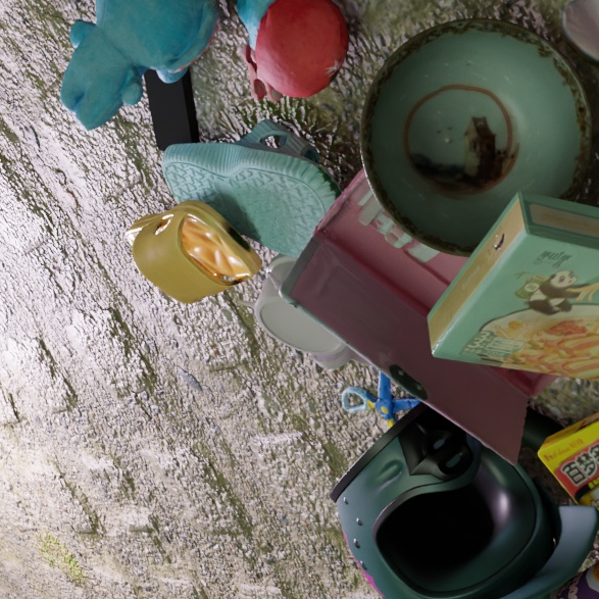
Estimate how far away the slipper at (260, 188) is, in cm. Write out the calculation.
Edges: (164, 150), (316, 227)
True size across the view ~ 16.1 cm
Size in pixels = sqrt((316 - 164)**2 + (227 - 150)**2) = 170 px
Focal length ~ 940 px
Depth = focal length * true size / size in pixels = 940 * 16.1 / 170 = 89.0 cm
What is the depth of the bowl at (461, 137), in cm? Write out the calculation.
Edges: (466, 20), (466, 256)
True size across the view ~ 17.1 cm
Size in pixels = 256 - 20 = 236 px
Depth = focal length * true size / size in pixels = 940 * 17.1 / 236 = 68.1 cm
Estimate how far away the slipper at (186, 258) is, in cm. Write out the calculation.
Edges: (141, 273), (234, 229)
True size across the view ~ 10.7 cm
Size in pixels = sqrt((234 - 141)**2 + (273 - 229)**2) = 103 px
Depth = focal length * true size / size in pixels = 940 * 10.7 / 103 = 97.7 cm
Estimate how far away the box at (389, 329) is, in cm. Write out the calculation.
Edges: (317, 226), (533, 397)
True size across the view ~ 21.2 cm
Size in pixels = sqrt((533 - 317)**2 + (397 - 226)**2) = 275 px
Depth = focal length * true size / size in pixels = 940 * 21.2 / 275 = 72.5 cm
